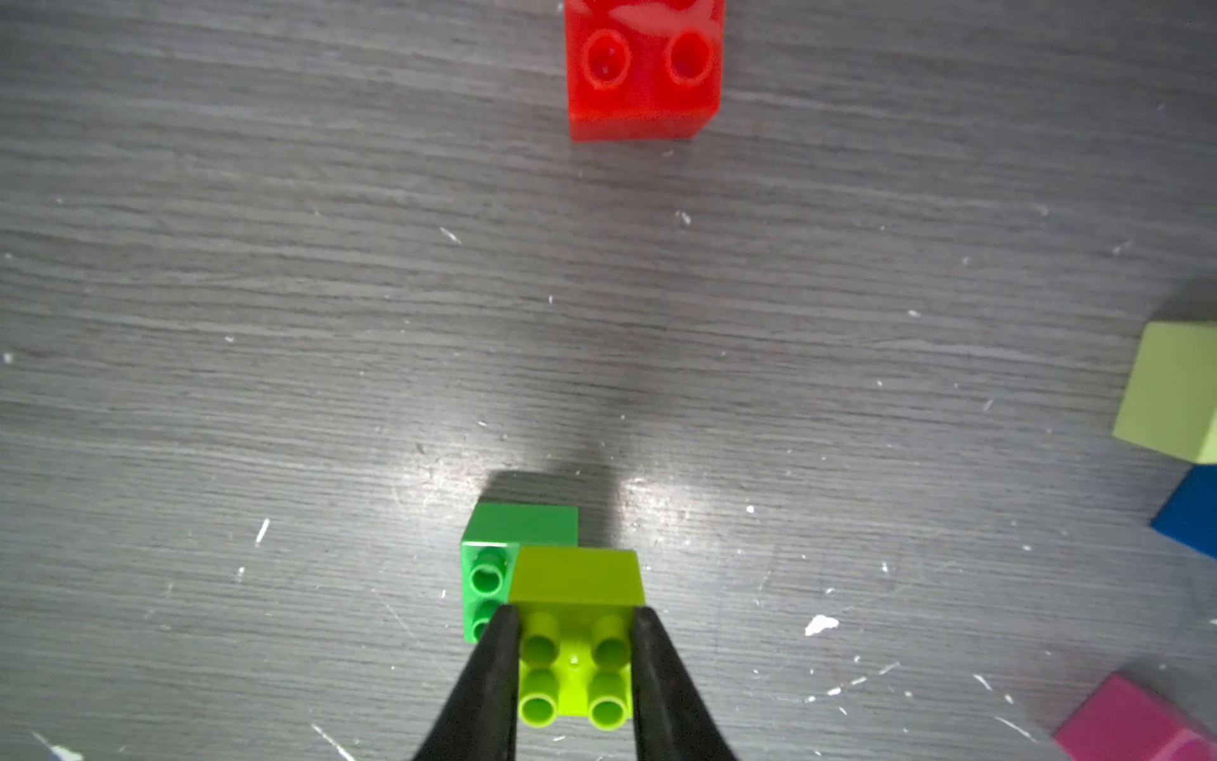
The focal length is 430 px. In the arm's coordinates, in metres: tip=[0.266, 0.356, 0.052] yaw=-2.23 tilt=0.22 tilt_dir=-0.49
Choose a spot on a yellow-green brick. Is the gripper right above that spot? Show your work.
Yellow-green brick: pixel (577, 588)
Where the gripper would land: (591, 627)
Offset right in the picture: about -0.003 m
Offset up in the picture: about 0.006 m
Picture right, in the arm's axes = (cos(yaw), sin(yaw)) = (cos(-2.23), sin(-2.23)) = (-0.612, -0.790)
Picture up, in the arm's axes = (-sin(yaw), cos(yaw)) = (0.790, -0.612)
Move = offset right * picture right + offset up * picture up = -0.003 * (-0.612, -0.790) + 0.006 * (0.790, -0.612) = (0.007, -0.001) m
New position = tip + move = (0.266, 0.356) + (0.007, -0.001) = (0.273, 0.355) m
Distance to move = sqrt(0.007^2 + (-0.001)^2) = 0.007 m
Lined up (within 0.02 m)? 0.007 < 0.02, so yes
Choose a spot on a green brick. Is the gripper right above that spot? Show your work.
Green brick: pixel (501, 527)
Where the gripper would land: (591, 627)
Offset right in the picture: about -0.026 m
Offset up in the picture: about 0.006 m
Picture right, in the arm's axes = (cos(yaw), sin(yaw)) = (cos(-2.23), sin(-2.23)) = (-0.612, -0.790)
Picture up, in the arm's axes = (-sin(yaw), cos(yaw)) = (0.790, -0.612)
Move = offset right * picture right + offset up * picture up = -0.026 * (-0.612, -0.790) + 0.006 * (0.790, -0.612) = (0.021, 0.017) m
New position = tip + move = (0.266, 0.356) + (0.021, 0.017) = (0.287, 0.373) m
Distance to move = sqrt(0.021^2 + 0.017^2) = 0.027 m
Lined up (within 0.02 m)? 0.027 >= 0.02, so no
